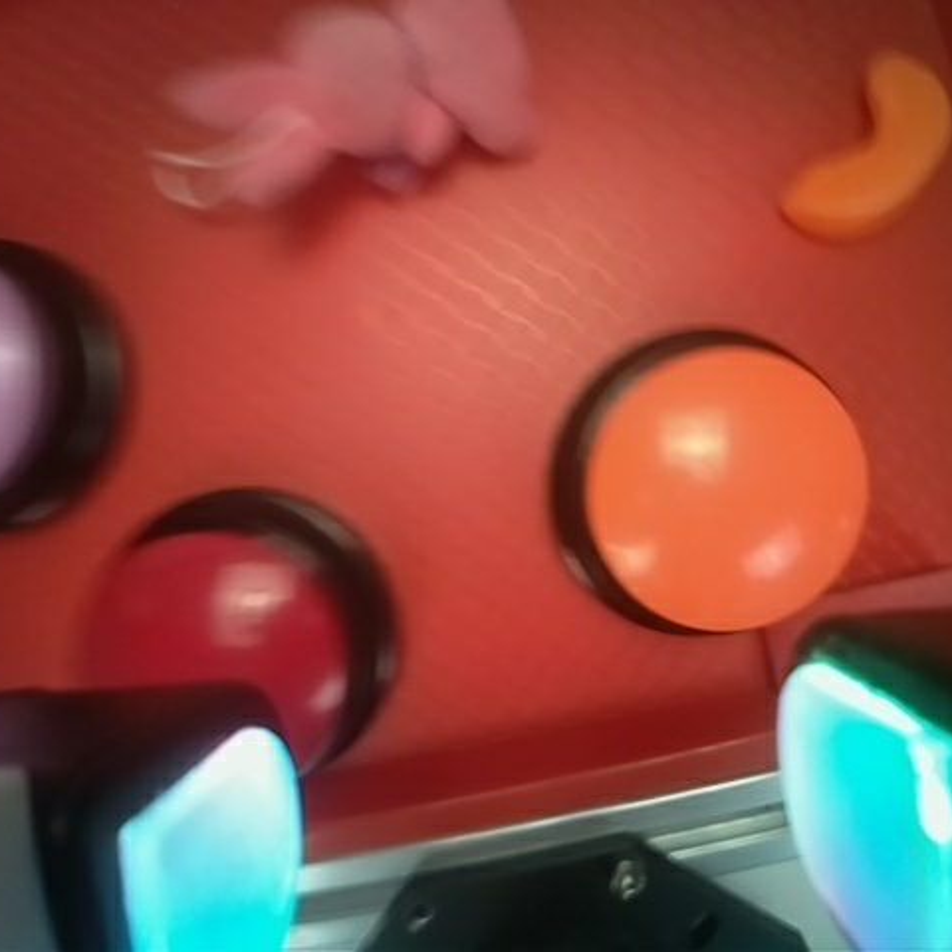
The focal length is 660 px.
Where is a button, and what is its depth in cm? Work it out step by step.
Location: (709, 475)
Edges: (554, 481), (865, 481)
Span in pixels = 865 - 554 = 311 px
Real span ≈ 8.2 cm
Distance = focal length * real span / span in pixels = 660 * 8.2 / 311 = 17.4 cm
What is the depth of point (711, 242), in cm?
20.2
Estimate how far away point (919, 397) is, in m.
0.205
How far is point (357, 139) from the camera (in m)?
0.173
